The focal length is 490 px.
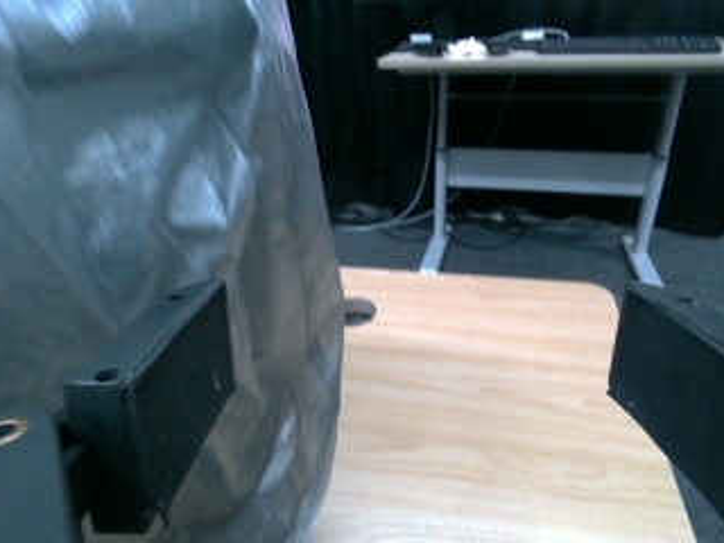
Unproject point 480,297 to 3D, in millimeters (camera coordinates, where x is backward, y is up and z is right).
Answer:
(-485, -26, 118)

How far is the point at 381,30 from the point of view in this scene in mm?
1902

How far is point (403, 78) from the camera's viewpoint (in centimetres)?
191.8

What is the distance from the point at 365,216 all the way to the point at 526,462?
1.96m

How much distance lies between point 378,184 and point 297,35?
69.6 cm

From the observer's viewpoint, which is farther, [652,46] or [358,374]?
[652,46]

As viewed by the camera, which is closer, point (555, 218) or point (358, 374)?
point (358, 374)

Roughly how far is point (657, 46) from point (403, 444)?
1.40 meters

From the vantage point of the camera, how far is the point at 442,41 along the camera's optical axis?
4.936ft

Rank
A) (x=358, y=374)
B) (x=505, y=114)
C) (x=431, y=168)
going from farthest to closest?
(x=431, y=168) → (x=505, y=114) → (x=358, y=374)

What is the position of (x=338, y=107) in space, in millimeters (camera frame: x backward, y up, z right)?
(-2132, 710, -100)

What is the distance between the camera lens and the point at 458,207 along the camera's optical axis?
2.17 m

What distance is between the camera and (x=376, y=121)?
206.3 centimetres

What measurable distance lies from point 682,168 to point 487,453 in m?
1.92

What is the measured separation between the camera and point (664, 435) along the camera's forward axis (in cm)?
8.2

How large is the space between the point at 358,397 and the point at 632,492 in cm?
19.2

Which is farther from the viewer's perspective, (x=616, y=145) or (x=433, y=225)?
(x=433, y=225)

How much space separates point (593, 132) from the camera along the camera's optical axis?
174.3 centimetres

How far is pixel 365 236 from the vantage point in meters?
2.08

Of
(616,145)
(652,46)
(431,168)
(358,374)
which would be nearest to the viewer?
(358,374)

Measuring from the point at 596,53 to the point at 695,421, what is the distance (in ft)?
4.71

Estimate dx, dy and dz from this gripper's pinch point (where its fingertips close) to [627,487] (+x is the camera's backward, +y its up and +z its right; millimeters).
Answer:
(-182, -126, 150)

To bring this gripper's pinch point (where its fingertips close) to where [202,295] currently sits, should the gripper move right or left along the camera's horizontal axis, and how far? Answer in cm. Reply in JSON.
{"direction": "left", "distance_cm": 4.0}

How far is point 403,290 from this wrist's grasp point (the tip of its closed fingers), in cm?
39.5

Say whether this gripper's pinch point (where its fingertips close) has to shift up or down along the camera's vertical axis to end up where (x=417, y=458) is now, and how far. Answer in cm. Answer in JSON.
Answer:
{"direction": "down", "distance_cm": 11.8}

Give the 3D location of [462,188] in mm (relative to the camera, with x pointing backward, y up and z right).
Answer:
(-2136, 361, 442)

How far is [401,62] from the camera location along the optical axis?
134.1 cm
